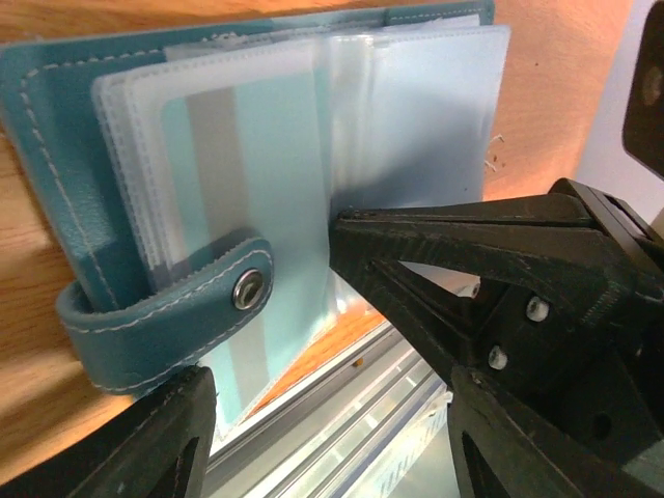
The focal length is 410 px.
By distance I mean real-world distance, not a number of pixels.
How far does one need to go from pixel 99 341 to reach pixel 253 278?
0.108 ft

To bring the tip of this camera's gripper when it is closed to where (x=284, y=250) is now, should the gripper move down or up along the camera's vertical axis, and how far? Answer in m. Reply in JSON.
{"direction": "up", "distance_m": 0.033}

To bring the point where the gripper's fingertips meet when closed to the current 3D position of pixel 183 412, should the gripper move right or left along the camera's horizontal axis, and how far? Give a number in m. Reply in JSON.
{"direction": "left", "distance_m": 0.030}

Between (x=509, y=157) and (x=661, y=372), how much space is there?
0.700ft

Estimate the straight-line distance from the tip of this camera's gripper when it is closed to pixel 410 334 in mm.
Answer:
43

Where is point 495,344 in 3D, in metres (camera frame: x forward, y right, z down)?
(0.121, 0.050, 0.030)

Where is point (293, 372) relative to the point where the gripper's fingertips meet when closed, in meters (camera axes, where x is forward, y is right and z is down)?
(0.058, -0.014, 0.014)

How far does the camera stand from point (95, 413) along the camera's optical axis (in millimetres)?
94

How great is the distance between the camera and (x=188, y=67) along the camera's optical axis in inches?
2.80

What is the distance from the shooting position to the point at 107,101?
0.064 meters

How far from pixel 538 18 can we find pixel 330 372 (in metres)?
0.236

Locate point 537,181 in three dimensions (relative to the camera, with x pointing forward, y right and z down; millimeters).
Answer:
(373, 193, -60)

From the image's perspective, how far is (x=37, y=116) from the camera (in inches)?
2.46

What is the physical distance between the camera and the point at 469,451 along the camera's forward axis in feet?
0.283

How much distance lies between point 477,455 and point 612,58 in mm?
554

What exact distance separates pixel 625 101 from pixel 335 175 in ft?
1.824

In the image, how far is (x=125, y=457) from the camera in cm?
6.0

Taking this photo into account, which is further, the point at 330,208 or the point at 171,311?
the point at 330,208

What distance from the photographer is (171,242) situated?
0.080 meters

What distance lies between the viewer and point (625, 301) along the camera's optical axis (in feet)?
0.299

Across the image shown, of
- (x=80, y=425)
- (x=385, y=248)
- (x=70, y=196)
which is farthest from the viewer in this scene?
(x=385, y=248)

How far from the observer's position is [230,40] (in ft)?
0.280

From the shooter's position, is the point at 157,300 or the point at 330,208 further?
the point at 330,208

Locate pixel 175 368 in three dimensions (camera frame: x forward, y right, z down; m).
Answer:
(0.085, -0.032, 0.026)

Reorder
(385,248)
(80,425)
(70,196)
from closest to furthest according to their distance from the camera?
(70,196)
(80,425)
(385,248)
